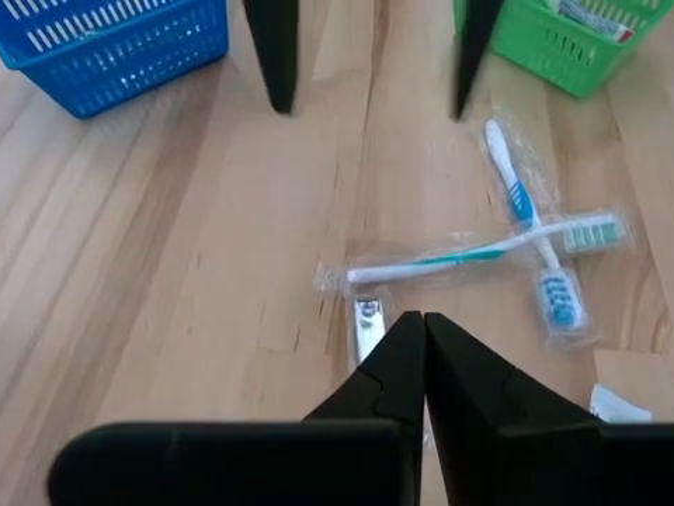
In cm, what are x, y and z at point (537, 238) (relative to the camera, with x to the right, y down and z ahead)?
(11.7, -0.9, 25.6)

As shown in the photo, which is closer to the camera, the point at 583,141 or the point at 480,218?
the point at 480,218

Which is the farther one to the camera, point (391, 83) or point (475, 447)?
point (391, 83)

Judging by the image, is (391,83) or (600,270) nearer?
(600,270)

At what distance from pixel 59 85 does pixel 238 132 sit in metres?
0.117

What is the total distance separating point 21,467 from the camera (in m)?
0.228

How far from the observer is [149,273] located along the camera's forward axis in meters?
0.279

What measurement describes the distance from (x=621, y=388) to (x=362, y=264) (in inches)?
6.04

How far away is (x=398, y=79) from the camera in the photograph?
353 mm

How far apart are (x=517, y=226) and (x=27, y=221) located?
0.308 meters

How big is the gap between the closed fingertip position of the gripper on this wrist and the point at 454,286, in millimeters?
156

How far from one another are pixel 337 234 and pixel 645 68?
289mm

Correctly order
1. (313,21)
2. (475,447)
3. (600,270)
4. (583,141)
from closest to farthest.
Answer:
(475,447) < (600,270) < (583,141) < (313,21)

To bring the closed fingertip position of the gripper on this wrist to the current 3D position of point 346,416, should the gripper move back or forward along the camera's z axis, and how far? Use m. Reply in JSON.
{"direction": "back", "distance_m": 0.047}

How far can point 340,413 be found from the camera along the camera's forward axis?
6.1 cm

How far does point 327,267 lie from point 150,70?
21.0cm

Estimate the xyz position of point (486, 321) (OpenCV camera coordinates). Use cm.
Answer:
(8.3, 3.8, 24.4)

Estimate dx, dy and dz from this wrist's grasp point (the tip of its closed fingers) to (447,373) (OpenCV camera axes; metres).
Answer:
(-0.002, 0.001, -0.031)

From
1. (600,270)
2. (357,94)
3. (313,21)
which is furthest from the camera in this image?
(313,21)

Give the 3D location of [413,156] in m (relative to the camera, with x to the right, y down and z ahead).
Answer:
(0.053, -0.066, 0.310)

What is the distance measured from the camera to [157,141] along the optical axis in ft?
1.099

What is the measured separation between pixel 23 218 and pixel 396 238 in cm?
23.7

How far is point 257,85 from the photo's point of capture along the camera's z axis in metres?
0.359

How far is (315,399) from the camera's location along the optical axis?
0.231 meters

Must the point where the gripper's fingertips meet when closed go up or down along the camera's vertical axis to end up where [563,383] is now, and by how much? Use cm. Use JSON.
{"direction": "down", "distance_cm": 4.7}

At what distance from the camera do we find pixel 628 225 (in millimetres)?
267

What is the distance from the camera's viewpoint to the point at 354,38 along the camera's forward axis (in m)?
0.383
